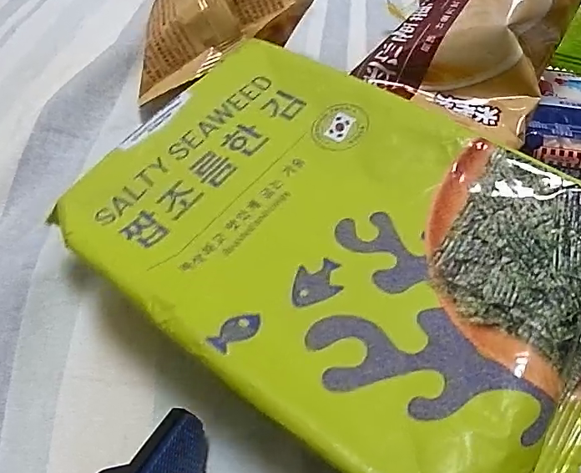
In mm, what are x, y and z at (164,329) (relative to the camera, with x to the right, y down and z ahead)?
(-26, 18, 100)

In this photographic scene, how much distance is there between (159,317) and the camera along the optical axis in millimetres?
101

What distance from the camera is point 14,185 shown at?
7.22 inches

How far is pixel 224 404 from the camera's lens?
0.405 feet

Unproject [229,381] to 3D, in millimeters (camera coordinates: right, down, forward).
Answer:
(-12, 26, 92)

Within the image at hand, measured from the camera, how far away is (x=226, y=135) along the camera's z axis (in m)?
0.13

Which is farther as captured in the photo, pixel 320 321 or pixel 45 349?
pixel 45 349

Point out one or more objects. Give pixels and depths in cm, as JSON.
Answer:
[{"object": "green salty seaweed bag", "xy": [345, 267], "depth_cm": 10.3}]

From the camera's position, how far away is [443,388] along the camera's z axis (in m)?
0.08

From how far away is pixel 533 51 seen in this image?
13.6cm

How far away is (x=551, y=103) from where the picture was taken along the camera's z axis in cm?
14.9

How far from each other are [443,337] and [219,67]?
0.10m

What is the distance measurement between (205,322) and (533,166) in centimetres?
8.0

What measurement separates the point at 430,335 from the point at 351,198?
0.04 meters

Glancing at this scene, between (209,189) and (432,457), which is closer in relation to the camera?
(432,457)

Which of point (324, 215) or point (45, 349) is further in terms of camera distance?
point (45, 349)

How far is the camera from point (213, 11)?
19.0 cm

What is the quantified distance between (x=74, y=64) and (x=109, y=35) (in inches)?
1.19
